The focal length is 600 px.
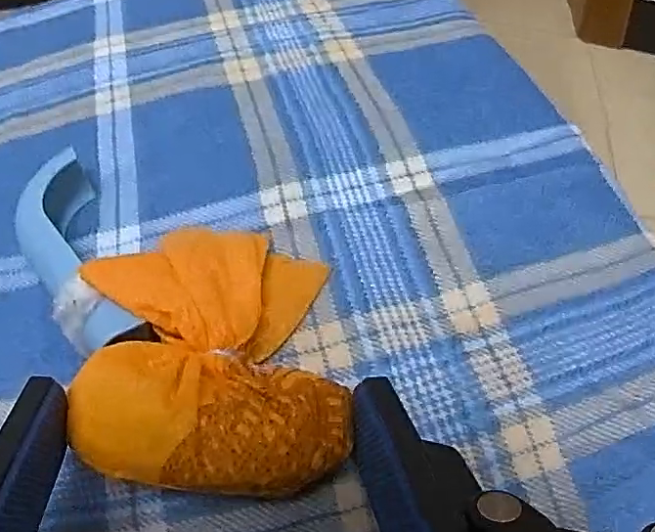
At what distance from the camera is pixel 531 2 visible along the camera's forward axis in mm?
1227

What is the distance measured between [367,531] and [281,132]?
119 millimetres

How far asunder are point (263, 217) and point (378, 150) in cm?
4.2

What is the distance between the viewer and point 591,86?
1.06 m

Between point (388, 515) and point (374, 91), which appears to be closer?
point (388, 515)

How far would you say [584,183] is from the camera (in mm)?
167

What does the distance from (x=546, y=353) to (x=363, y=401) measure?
0.05 metres

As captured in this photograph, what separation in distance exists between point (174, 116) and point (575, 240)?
129 millimetres

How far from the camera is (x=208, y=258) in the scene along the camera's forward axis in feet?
0.44

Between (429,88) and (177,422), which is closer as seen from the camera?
(177,422)

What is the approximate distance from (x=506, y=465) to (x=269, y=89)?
0.456 feet

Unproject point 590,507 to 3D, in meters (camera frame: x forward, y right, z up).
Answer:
(0.112, 0.057, -0.050)

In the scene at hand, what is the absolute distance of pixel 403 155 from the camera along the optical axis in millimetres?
175

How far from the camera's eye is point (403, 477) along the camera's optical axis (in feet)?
0.29

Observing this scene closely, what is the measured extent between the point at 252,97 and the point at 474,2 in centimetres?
121.0

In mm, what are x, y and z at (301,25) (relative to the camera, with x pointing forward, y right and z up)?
(219, -8, 92)

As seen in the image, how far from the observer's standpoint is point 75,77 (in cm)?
20.6

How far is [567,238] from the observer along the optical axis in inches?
6.11

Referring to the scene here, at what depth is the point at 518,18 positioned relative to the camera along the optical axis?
1194mm

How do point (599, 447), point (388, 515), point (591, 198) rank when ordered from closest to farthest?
point (388, 515), point (599, 447), point (591, 198)

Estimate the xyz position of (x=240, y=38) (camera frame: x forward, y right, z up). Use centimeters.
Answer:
(21.5, -3.1, 8.6)

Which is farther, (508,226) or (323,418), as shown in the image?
(508,226)

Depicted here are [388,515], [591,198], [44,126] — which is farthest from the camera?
[44,126]
